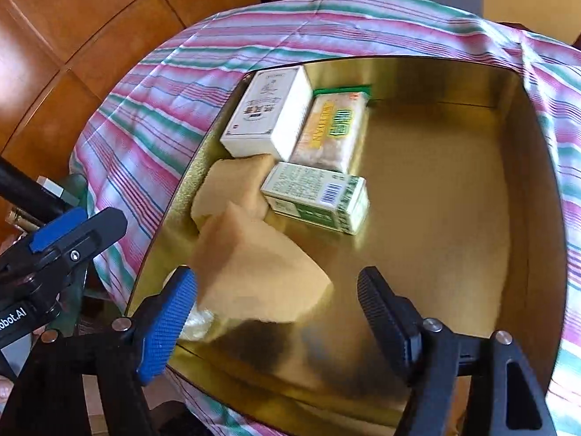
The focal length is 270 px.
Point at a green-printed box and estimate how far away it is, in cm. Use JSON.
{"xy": [318, 198], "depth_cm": 18.2}
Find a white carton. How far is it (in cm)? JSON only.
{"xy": [267, 114], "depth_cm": 22.1}
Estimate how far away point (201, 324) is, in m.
0.178
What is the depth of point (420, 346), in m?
0.062
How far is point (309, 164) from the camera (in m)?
0.220
